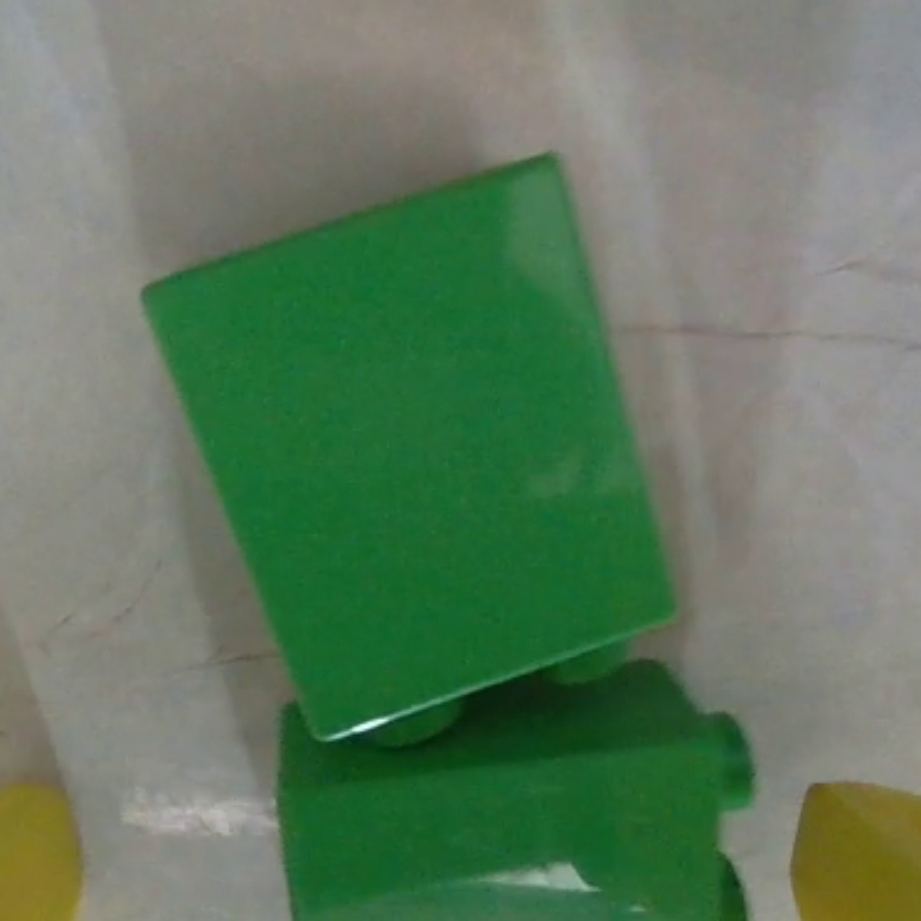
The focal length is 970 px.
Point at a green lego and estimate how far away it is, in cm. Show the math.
Pixel: (515, 885)
Endpoints: (292, 896), (717, 841)
Apparent span = sqrt((717 - 292)**2 + (896 - 841)**2) = 429 px
Real span ~ 3.7 cm
Depth = focal length * real span / apparent span = 970 * 3.7 / 429 = 8.4 cm
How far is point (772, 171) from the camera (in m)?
0.086
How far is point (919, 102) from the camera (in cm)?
8.6
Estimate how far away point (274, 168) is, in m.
0.080
